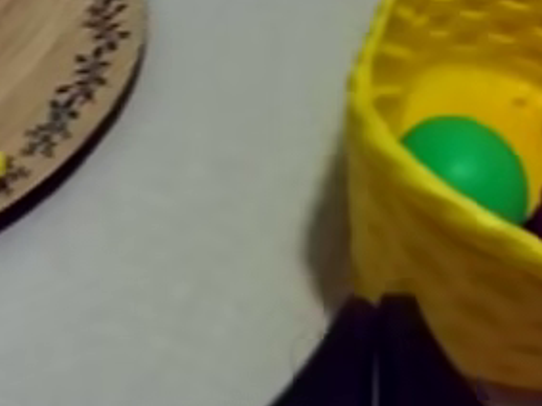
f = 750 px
<question>the green pear at x=466, y=161 or the basket at x=508, y=288 nearer to camera</question>
<answer>the basket</answer>
<question>Let me know the depth of the point at x=403, y=215. Use centimeters.</question>
<answer>roughly 22.4 cm</answer>
<question>Does the point at x=533, y=389 lie beyond 20 cm of the camera?</question>
<answer>yes</answer>
<question>From this vantage point, how far off is the point at x=474, y=92, in centimeters?</question>
<answer>roughly 38.7 cm</answer>
<question>How far off is the basket at x=508, y=288 from the green pear at x=466, y=161, in centimeters?</question>
<answer>roughly 6.5 cm</answer>
<question>Less than 10 cm between the lens and the point at x=12, y=81?</question>
<answer>no</answer>
<question>Find the depth of the point at x=198, y=29. Use centimeters.</question>
<answer>roughly 39.0 cm</answer>
